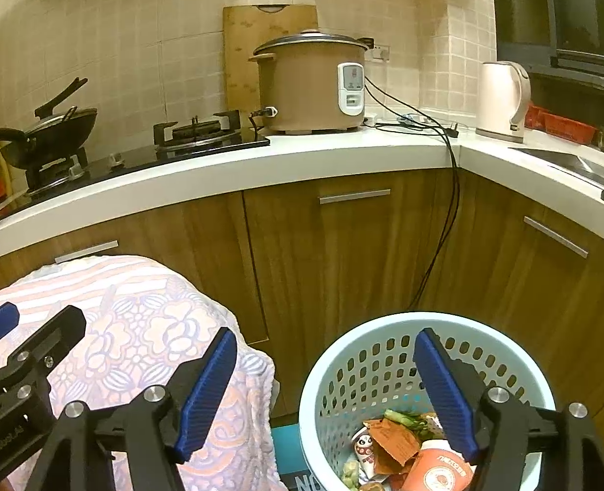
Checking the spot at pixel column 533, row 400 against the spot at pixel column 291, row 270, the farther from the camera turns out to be the spot at pixel column 291, row 270.
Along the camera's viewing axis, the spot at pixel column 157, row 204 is 43 centimetres out.
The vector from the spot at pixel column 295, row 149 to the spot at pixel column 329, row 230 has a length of 16 centimetres.
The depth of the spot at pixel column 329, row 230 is 56 centimetres.
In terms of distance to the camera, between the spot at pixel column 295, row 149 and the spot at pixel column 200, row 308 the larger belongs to the spot at pixel column 295, row 149.
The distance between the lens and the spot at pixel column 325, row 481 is 18 centimetres.
